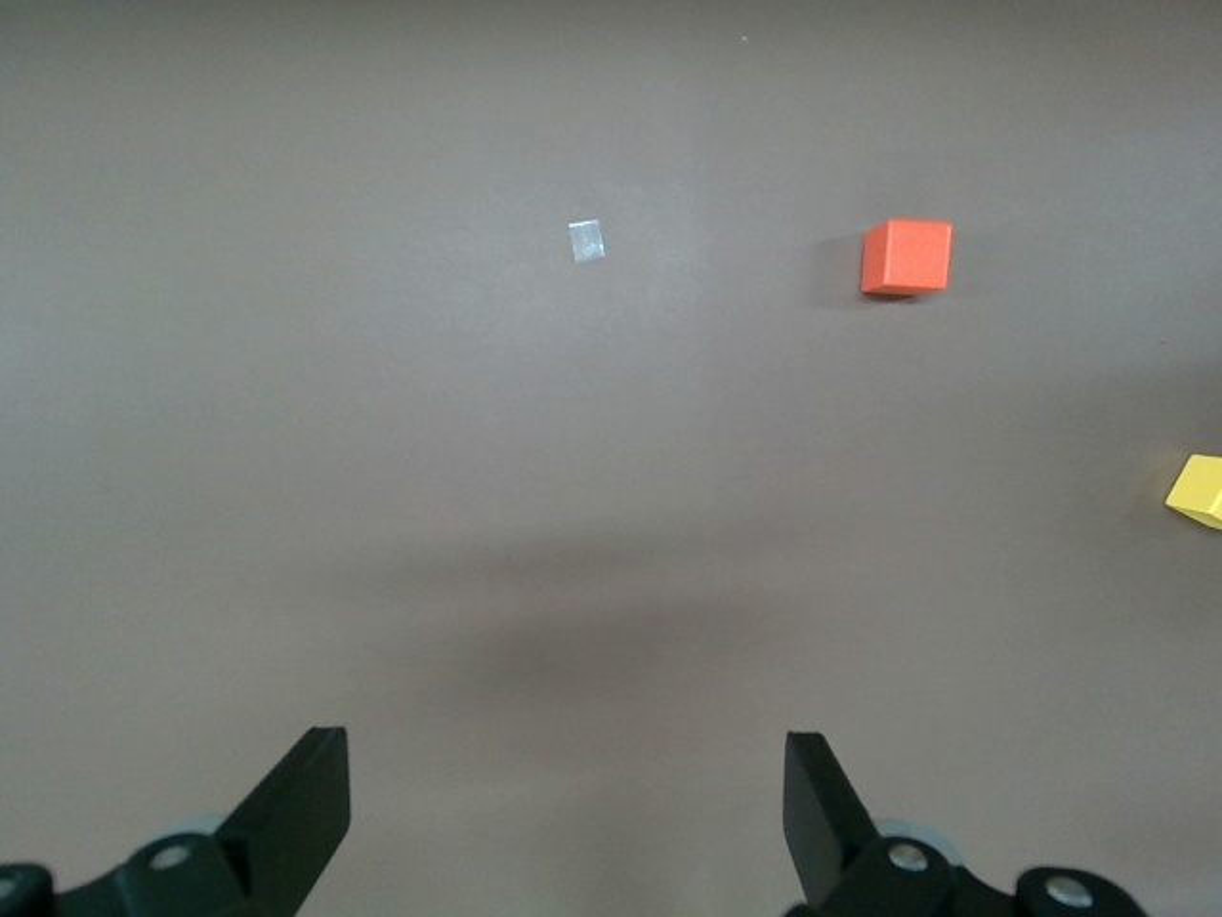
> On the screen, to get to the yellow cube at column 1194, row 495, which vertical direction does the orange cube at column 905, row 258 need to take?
down
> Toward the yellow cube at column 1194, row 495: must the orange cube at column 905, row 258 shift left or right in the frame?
right
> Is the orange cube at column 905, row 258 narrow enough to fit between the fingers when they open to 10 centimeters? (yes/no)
yes
